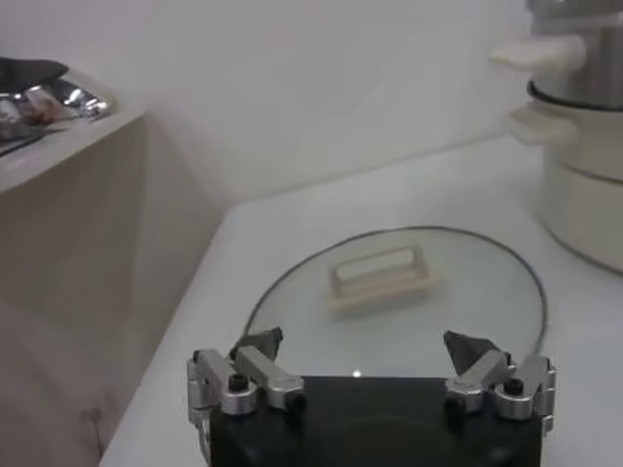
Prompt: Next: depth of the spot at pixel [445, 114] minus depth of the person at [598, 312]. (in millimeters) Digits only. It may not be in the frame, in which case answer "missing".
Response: missing

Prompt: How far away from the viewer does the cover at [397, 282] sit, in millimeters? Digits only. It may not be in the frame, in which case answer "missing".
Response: 369

